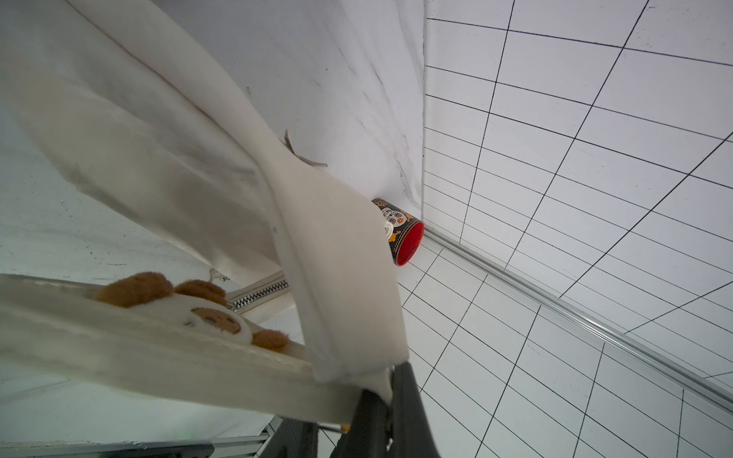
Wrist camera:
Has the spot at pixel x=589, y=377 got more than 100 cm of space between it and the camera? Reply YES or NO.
NO
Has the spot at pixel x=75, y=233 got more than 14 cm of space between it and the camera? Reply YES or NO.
YES
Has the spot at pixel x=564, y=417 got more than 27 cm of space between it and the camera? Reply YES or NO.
YES
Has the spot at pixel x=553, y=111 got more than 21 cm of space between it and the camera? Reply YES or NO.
YES
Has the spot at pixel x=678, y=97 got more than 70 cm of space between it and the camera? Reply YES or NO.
NO
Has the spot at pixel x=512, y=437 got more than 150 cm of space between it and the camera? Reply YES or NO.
NO
